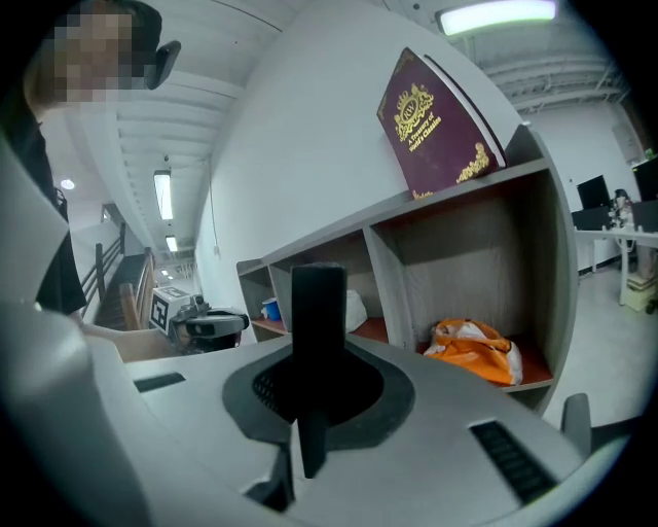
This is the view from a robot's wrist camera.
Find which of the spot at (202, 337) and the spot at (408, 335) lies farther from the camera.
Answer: spot at (408, 335)
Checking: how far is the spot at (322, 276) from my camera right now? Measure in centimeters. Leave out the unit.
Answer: 7.1
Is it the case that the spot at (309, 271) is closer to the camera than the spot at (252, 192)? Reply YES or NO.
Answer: YES
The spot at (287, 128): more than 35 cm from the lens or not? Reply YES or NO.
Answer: YES
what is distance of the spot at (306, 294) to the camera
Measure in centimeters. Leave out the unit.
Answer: 7.1
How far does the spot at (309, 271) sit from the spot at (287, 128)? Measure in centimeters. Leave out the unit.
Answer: 67.9
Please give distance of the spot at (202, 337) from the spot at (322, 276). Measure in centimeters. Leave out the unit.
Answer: 27.8
